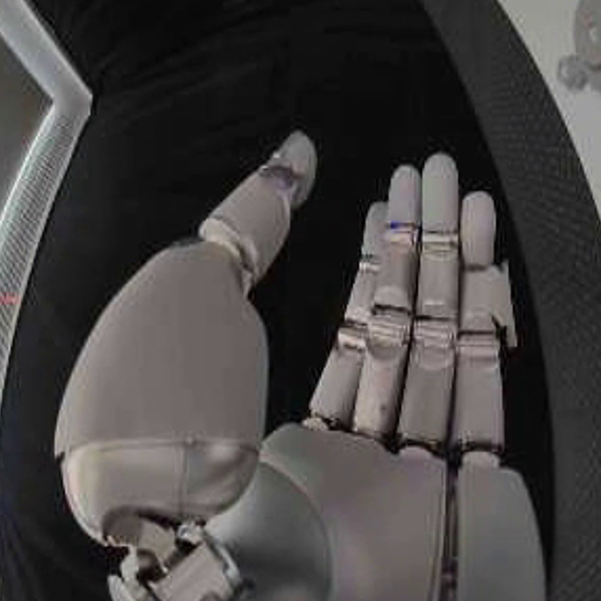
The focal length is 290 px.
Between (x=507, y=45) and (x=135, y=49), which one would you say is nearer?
(x=507, y=45)

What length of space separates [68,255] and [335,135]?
94.6 centimetres

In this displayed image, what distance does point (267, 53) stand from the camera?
70.4 centimetres

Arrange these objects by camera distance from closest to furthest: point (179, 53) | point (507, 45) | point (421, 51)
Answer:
point (507, 45) → point (421, 51) → point (179, 53)

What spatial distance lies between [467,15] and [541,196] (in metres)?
0.216

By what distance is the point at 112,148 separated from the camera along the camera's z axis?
832mm

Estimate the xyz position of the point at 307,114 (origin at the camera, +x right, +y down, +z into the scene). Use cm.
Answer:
(1.9, -36.1, 62.7)

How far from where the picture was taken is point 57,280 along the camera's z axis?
0.794 m

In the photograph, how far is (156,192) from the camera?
0.719 meters

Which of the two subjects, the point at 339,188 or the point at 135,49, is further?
the point at 135,49

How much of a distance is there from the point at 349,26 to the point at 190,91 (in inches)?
20.72

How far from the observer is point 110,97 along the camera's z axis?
916 millimetres

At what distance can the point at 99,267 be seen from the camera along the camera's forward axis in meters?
0.736

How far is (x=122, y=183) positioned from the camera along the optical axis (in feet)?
2.536

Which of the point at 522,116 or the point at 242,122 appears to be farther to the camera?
the point at 242,122

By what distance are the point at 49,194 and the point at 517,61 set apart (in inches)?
56.01

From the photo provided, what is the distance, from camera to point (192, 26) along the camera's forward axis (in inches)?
32.30

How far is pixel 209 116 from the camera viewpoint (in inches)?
28.38

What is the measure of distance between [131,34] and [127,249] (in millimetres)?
732

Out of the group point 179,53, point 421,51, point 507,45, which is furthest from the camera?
point 179,53

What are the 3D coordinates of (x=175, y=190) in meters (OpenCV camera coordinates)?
(-0.341, -0.236, 0.700)

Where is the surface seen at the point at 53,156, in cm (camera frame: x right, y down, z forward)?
(-102.5, -44.6, 83.3)

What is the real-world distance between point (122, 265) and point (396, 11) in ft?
3.234
